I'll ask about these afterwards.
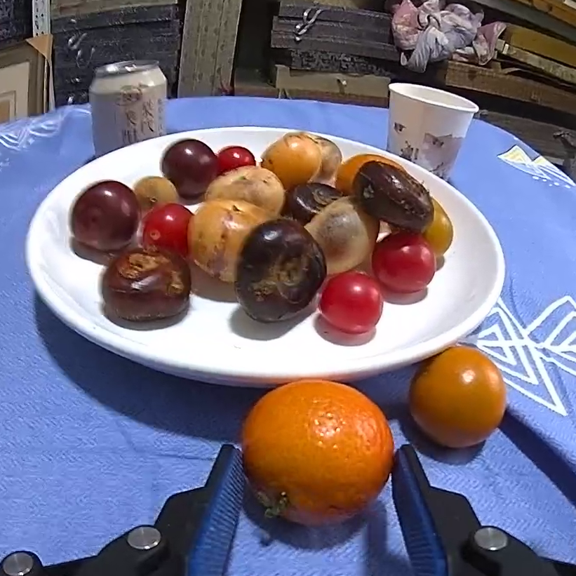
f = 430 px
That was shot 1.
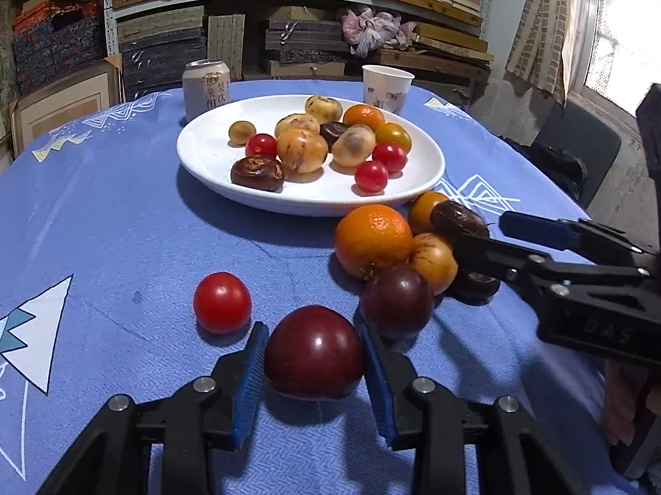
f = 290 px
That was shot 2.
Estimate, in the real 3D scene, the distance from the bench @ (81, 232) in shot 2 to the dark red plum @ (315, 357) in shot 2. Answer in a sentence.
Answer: The actual distance between the bench @ (81, 232) in shot 2 and the dark red plum @ (315, 357) in shot 2 is close to 22.8 cm.
